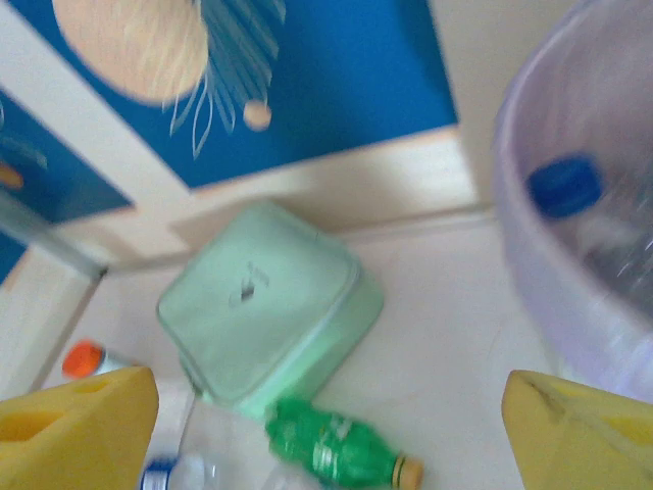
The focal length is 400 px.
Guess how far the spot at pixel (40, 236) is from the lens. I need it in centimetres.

Its depth is about 79.0 cm.

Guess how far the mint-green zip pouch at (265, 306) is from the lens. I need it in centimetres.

Its depth is about 47.6 cm.

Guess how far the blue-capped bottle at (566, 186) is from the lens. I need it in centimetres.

Its depth is about 18.4 cm.

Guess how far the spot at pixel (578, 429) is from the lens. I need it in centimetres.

Its depth is about 6.8 cm.

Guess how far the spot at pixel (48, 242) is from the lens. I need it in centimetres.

Its depth is about 80.2 cm.

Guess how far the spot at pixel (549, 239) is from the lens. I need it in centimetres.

Its depth is about 14.5 cm.

